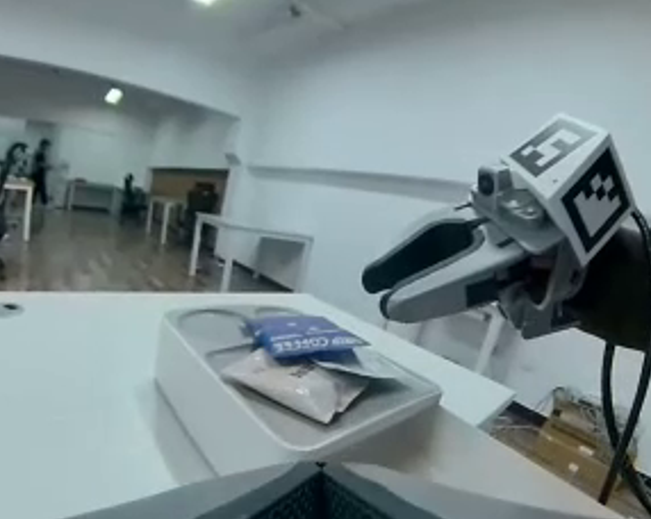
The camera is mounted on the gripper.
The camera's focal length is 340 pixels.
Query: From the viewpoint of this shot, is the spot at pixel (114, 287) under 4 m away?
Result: yes
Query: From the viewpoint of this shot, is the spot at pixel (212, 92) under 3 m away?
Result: no
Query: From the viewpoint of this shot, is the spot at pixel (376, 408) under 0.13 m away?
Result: no
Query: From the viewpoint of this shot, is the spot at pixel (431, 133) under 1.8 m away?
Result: no
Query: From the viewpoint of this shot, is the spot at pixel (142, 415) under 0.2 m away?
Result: no
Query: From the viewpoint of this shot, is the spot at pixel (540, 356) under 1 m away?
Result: no
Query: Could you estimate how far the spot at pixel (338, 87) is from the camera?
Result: approximately 3.44 m
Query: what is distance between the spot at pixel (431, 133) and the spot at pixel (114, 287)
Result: approximately 2.97 m
